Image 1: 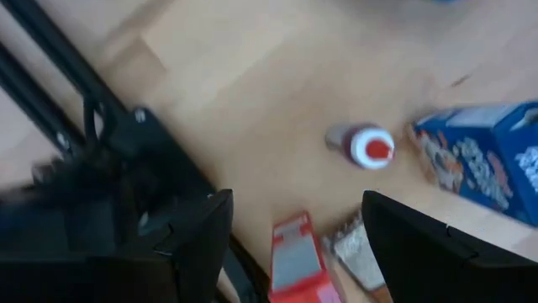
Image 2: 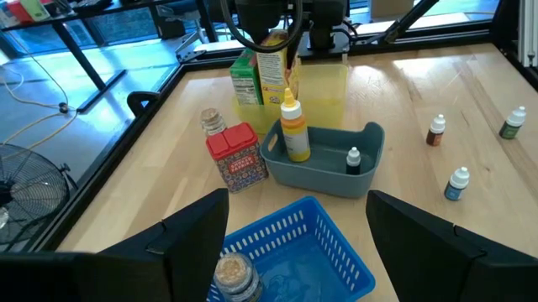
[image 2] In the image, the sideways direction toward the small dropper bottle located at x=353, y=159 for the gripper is right.
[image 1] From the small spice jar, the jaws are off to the left as seen in the photo.
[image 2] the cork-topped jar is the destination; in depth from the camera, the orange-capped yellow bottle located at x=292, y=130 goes closer
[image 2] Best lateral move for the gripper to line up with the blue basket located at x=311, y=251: right.
